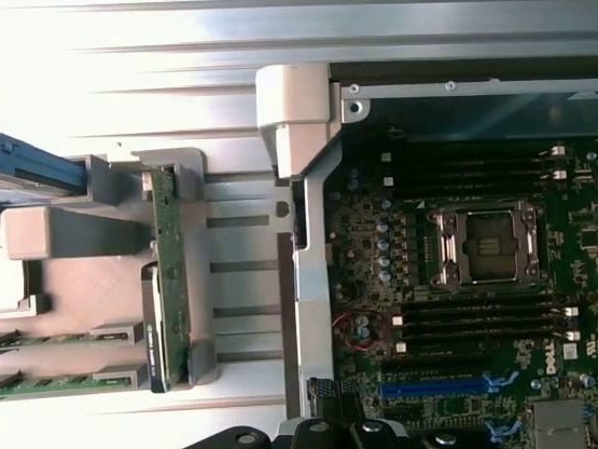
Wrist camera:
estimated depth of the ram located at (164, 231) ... 12 inches
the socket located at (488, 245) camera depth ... 14 inches
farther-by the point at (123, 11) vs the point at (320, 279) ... 7 inches
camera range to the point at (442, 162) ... 14 inches
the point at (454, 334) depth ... 14 inches
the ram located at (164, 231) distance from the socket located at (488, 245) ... 10 inches
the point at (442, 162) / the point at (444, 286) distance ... 4 inches
